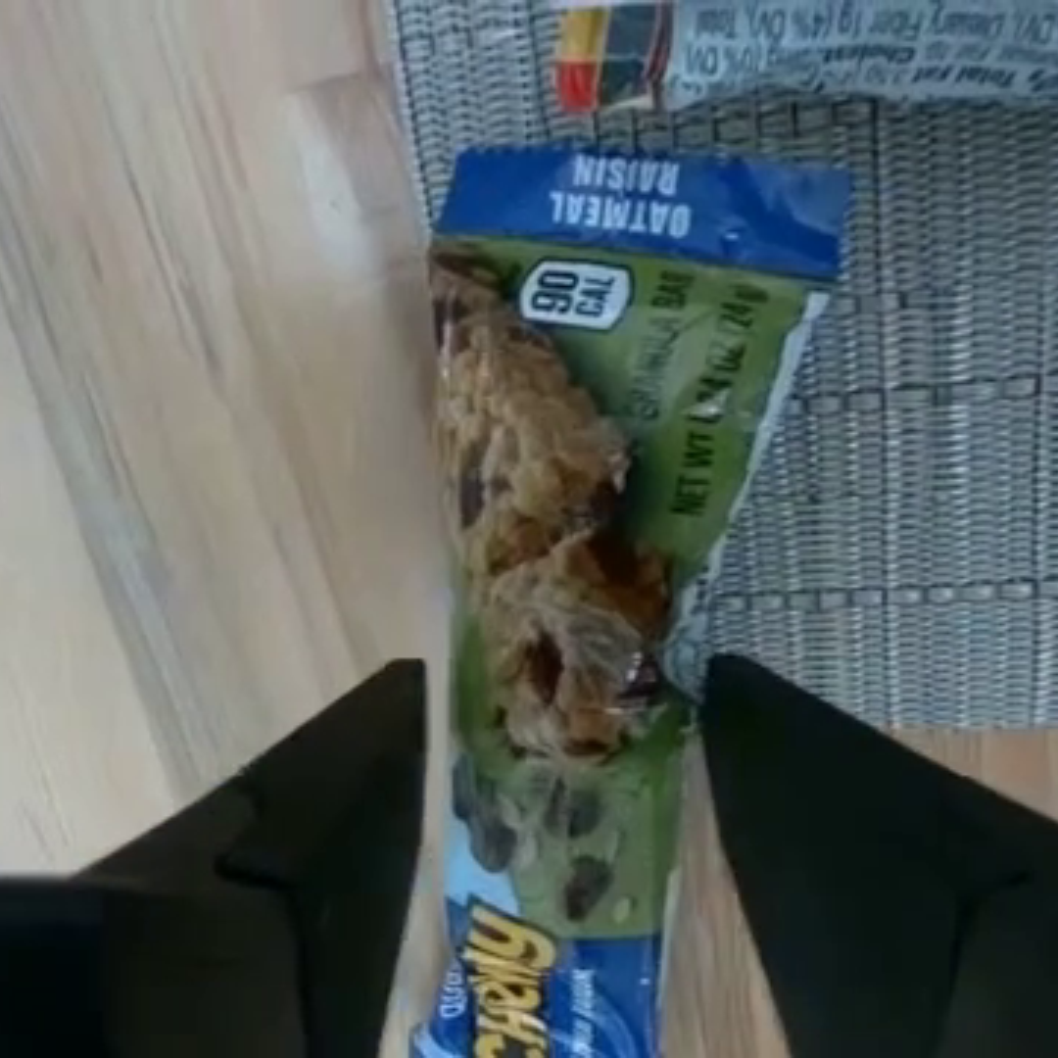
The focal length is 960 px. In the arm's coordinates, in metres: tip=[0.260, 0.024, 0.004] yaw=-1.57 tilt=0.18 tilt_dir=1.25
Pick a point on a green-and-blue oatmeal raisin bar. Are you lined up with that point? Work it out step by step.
Green-and-blue oatmeal raisin bar: at (568, 559)
Going straight down, the gripper lands at: (573, 704)
Gap right in the image ≈ 0.000 m
Gap up in the image ≈ 0.022 m
Image right, in the arm's axes = (cos(yaw), sin(yaw)) = (cos(-1.57), sin(-1.57)) = (0.001, -1.000)
Image up, in the arm's axes = (-sin(yaw), cos(yaw)) = (1.000, 0.001)
Move = gap right · image right + gap up · image up = 0.000 · (0.001, -1.000) + 0.022 · (1.000, 0.001) = (0.022, 0.000) m
Target = tip + move = (0.260, 0.024) + (0.022, 0.000) = (0.282, 0.024) m
Distance to move = √(0.022² + 0.000²) = 0.022 m
Lined up (within 0.02 m)? 0.022 ≥ 0.02, so no
